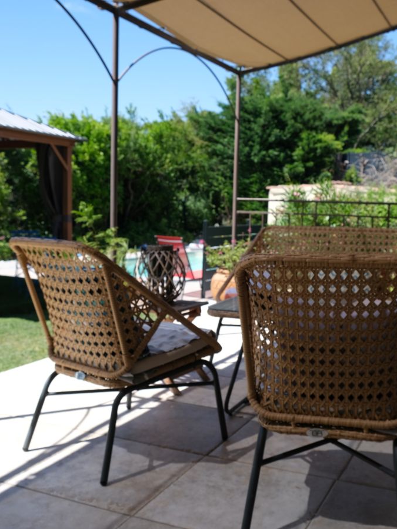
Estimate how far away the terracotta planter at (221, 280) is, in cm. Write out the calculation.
Edge pixels: (223, 268), (223, 299)
Real size ~ 32.6 cm
Apparent size = 299 - 268 = 31 px
Focal length ~ 610 px
Distance from the camera = focal length * real size / apparent size = 610 * 32.6 / 31 = 641.5 cm
